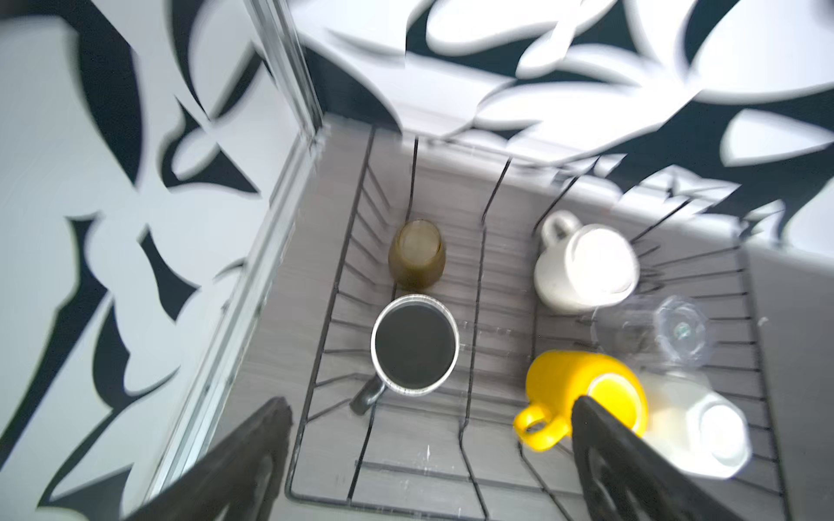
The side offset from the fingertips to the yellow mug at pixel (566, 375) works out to 136 mm to the right.
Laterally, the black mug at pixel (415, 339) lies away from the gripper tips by 9 mm to the left.
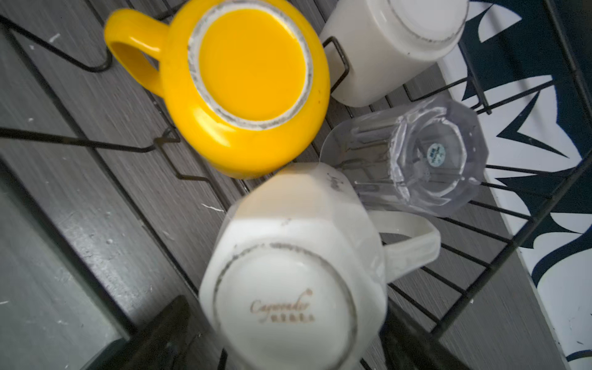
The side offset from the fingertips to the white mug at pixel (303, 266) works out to 5 mm to the right.
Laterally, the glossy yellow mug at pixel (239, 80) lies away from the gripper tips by 19 mm to the left.
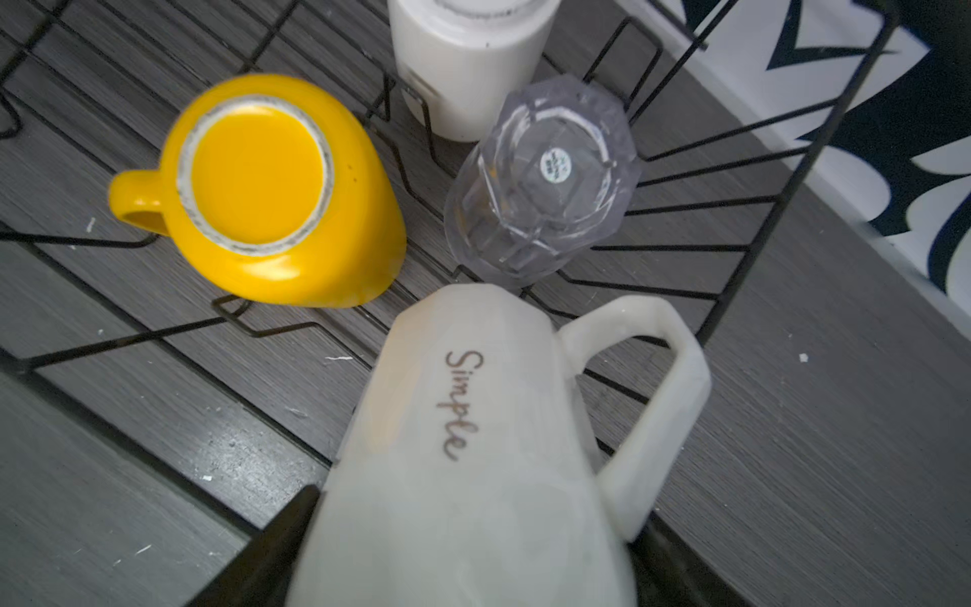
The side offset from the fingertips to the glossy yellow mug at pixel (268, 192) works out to 65 mm to the left.
